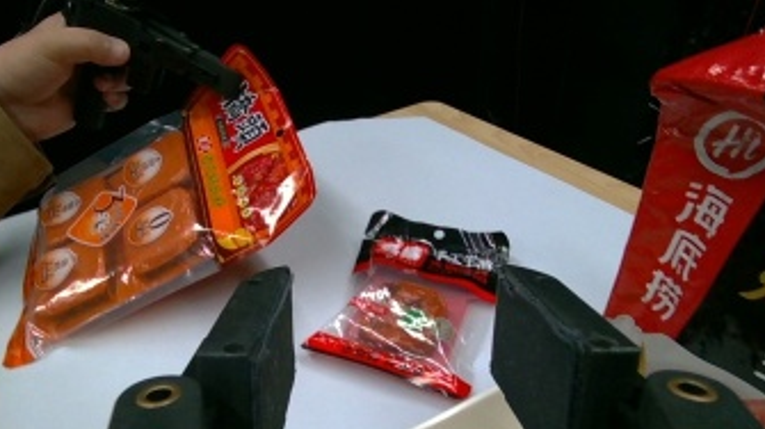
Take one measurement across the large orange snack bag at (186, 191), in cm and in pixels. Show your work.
Actual span ≈ 25.4 cm
Endpoints: (21, 314), (289, 116)
Apparent span = √((289 − 21)² + (314 − 116)²) = 333 px
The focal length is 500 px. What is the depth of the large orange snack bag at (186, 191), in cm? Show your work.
Depth = focal length × actual span / apparent span = 500 × 25.4 / 333 = 38.1 cm
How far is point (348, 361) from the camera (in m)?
0.328
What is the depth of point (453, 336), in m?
0.325
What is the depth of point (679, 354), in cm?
20.2
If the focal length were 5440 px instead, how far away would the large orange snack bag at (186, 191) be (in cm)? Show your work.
Depth = focal length × actual span / apparent span = 5440 × 25.4 / 333 = 414.9 cm
